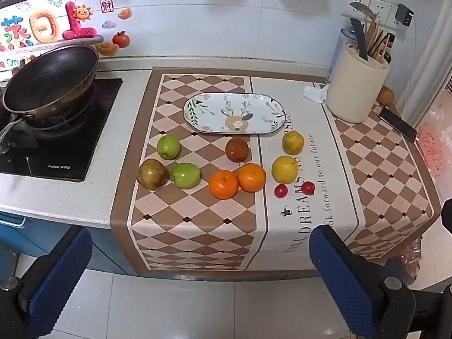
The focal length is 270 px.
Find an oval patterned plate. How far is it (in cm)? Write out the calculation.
Location: (233, 112)
Edges: (181, 112), (286, 115)
Size in pixels = √((286 − 181)² + (115 − 112)²) = 105 px
True size ≈ 28.9 cm
Distance from the camera = focal length × true size / size in pixels = 270 × 28.9 / 105 = 74.3 cm
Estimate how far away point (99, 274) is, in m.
1.185
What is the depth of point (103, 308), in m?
1.074
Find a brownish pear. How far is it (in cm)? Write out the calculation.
Location: (151, 173)
Edges: (140, 165), (163, 185)
Size in pixels = √((163 − 140)² + (185 − 165)²) = 30 px
True size ≈ 6.6 cm
Distance from the camera = focal length × true size / size in pixels = 270 × 6.6 / 30 = 59.4 cm
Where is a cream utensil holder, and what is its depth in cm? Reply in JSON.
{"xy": [356, 89], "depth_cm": 64.1}
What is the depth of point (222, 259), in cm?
64.2
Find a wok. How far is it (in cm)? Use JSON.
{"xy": [51, 80], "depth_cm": 73.5}
